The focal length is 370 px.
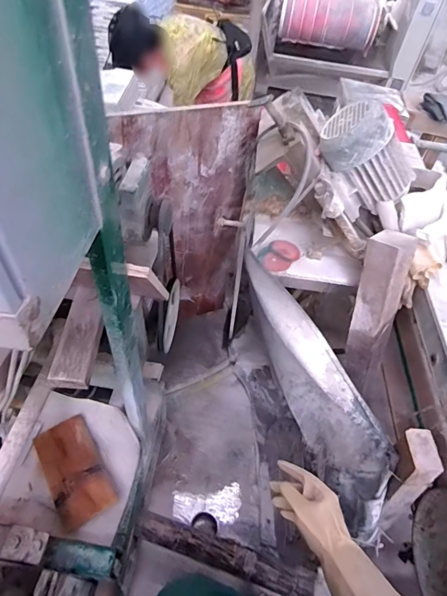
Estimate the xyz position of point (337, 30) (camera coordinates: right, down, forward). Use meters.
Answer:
(0.679, -1.598, 2.204)

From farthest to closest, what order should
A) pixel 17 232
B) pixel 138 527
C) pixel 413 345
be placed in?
pixel 413 345 > pixel 138 527 > pixel 17 232

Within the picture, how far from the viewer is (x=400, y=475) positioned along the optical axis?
2.314ft

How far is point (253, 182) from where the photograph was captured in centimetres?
104.2

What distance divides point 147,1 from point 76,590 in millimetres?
2741

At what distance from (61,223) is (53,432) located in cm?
75.0

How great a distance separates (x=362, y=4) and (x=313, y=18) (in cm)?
27.9

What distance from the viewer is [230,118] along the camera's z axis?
3.286ft

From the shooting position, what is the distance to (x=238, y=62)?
1.633 m

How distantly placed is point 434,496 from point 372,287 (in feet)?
1.533

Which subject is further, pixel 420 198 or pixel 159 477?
pixel 159 477

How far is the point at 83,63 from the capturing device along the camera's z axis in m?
0.299

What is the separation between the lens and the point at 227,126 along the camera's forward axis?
1017mm

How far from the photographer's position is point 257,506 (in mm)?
1223

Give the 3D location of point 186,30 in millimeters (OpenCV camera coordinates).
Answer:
(-151, -1086, 1498)

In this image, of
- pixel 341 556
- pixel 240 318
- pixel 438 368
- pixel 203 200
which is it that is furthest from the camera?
pixel 240 318

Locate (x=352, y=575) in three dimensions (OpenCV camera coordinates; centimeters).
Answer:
(14.4, 31.0, 41.2)

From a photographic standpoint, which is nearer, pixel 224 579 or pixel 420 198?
pixel 420 198

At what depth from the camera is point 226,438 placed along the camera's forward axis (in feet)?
4.501

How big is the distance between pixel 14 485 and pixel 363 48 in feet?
9.038

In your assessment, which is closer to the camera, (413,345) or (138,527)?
(138,527)

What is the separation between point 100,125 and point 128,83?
1164mm

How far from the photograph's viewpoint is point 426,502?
777 millimetres
